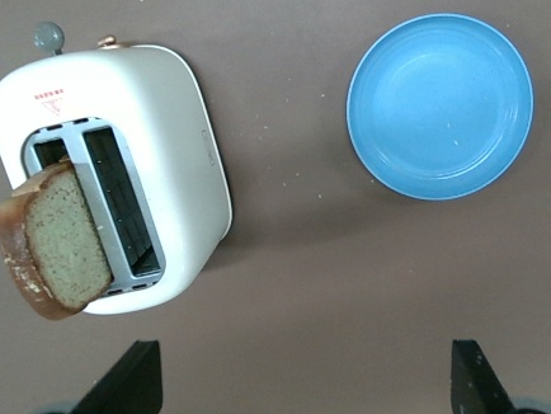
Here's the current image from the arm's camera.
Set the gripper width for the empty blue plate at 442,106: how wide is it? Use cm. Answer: approximately 19.9cm
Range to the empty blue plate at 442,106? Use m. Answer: approximately 0.538m
